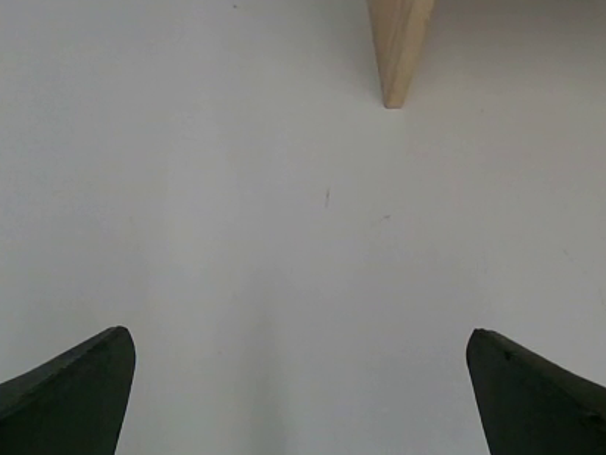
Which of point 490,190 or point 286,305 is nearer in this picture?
point 286,305

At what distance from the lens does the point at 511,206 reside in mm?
438

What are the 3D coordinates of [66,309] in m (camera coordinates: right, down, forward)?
(-0.160, 0.056, 0.388)

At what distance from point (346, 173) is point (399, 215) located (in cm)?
5.3

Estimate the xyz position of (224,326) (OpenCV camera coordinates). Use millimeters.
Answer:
(-53, 67, 386)

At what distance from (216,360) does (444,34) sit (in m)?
0.347

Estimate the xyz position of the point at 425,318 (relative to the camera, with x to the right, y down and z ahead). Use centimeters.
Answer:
(8.5, 6.3, 39.3)

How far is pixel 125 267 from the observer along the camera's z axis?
1.326ft

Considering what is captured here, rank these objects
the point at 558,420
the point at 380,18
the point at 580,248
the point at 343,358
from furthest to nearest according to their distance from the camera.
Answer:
1. the point at 380,18
2. the point at 580,248
3. the point at 343,358
4. the point at 558,420

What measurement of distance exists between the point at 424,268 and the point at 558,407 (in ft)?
1.044

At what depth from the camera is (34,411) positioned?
92 millimetres

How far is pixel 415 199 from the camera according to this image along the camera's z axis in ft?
1.437

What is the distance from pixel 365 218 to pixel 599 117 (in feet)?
0.743

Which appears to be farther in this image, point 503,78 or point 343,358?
point 503,78

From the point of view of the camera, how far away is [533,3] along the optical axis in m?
0.541

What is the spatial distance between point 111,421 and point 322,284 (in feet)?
0.918

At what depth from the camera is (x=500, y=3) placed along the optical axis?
53.9 cm

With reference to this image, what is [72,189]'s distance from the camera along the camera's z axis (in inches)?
16.98

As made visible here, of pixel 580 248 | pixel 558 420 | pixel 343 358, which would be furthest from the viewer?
pixel 580 248

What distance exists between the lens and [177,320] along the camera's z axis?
0.387 metres

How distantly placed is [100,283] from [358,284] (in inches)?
7.06

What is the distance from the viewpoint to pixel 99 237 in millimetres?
414

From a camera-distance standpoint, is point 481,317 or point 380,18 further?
point 380,18
